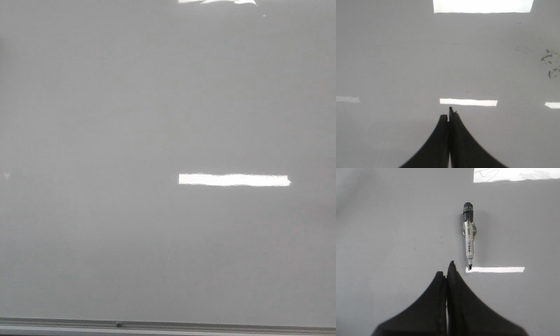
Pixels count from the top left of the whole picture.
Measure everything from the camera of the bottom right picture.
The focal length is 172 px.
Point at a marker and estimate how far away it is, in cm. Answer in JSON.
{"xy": [469, 236], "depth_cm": 34.4}
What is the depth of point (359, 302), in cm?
34.2
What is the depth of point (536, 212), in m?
0.37
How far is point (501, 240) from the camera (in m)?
0.36
